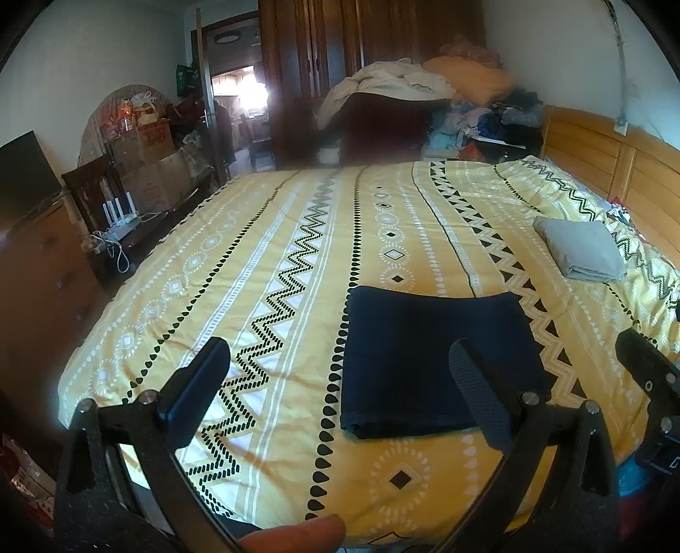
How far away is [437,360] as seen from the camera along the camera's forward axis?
1.137 ft

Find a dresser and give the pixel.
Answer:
(38, 272)

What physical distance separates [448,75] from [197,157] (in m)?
2.043

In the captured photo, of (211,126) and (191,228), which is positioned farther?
(211,126)

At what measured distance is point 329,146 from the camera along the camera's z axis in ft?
5.521

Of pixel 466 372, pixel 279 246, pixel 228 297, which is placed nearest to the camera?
pixel 466 372

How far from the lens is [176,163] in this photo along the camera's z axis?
1454mm

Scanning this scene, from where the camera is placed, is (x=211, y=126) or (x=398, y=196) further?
(x=211, y=126)

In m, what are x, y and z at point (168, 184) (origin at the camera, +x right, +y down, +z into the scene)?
(-1.088, -0.563, 1.369)

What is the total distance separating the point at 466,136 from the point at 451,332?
1.564 meters

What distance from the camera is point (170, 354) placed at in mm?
392

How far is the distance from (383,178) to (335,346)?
93.0 centimetres

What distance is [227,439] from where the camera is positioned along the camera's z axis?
0.892 feet

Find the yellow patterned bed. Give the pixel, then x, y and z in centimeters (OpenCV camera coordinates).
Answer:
(298, 255), at (-9.7, -4.0, 64.8)

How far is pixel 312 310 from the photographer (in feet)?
1.609

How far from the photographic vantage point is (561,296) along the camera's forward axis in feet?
1.533

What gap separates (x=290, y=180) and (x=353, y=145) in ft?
2.069

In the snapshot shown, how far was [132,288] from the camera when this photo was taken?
1.805ft

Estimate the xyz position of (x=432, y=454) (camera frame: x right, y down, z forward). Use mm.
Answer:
(121, 232, 258)
